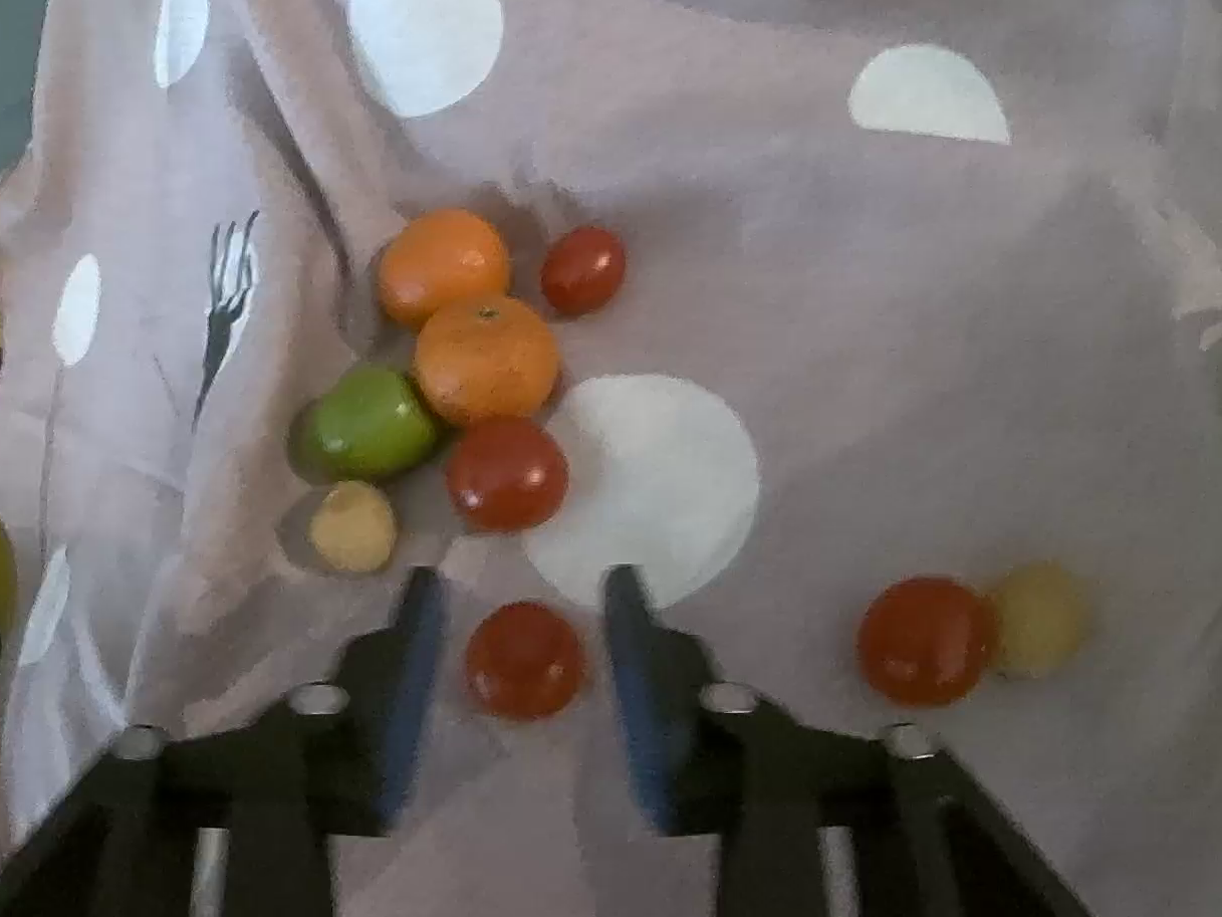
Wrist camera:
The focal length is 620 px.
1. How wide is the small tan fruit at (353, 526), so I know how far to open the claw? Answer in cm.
2.5 cm
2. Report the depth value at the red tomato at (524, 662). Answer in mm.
128 mm
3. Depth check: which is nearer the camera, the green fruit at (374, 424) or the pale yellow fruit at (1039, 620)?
the pale yellow fruit
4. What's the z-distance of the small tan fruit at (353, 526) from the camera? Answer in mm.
166 mm
